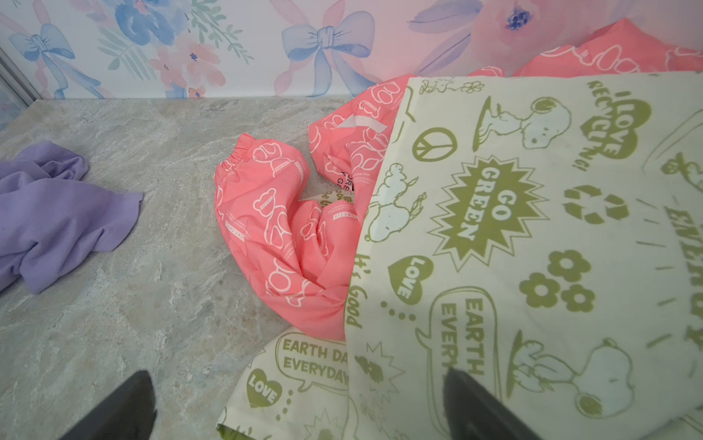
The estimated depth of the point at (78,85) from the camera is 56 cm.
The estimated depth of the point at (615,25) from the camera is 34 cm.
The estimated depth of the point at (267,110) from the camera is 49 cm.
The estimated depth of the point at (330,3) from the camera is 43 cm.
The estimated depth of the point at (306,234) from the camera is 30 cm.
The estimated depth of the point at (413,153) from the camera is 25 cm.
